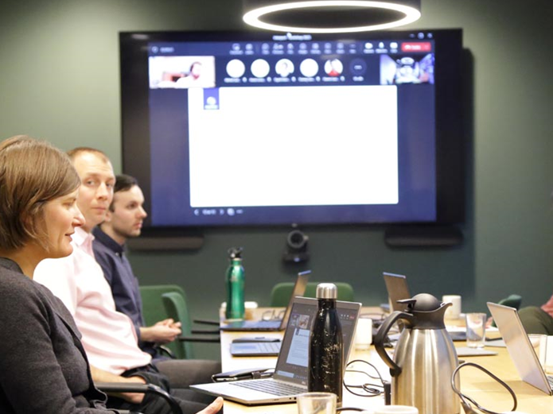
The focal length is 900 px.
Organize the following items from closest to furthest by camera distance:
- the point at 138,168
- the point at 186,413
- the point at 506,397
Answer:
the point at 506,397 → the point at 186,413 → the point at 138,168

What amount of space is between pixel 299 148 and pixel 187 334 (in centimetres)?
173

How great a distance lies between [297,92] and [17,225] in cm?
403

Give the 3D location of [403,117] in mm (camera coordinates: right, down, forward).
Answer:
(836, -590, 5929)

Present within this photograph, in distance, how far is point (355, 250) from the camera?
6.03m

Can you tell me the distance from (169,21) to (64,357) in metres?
4.24

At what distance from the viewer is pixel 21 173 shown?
205cm

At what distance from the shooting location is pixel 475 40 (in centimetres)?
609

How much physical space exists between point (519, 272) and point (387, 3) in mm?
2753

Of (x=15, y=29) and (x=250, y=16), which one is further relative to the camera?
(x=15, y=29)

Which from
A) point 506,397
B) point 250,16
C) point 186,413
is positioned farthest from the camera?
point 250,16

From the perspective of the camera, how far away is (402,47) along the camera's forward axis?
594 cm

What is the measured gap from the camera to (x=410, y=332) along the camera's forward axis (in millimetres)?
2019

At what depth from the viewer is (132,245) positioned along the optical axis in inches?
233

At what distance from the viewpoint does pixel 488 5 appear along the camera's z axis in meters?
6.10

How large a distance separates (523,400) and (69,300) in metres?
1.51

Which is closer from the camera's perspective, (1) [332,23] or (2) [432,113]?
(1) [332,23]

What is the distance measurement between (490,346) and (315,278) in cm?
273

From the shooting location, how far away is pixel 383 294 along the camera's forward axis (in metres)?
6.02

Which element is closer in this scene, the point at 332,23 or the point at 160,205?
the point at 332,23

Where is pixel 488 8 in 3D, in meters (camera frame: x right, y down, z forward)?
(1.43, -1.34, 6.10)

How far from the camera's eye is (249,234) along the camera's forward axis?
6.00 metres

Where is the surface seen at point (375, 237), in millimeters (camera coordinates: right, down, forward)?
(668, 203, 6044)
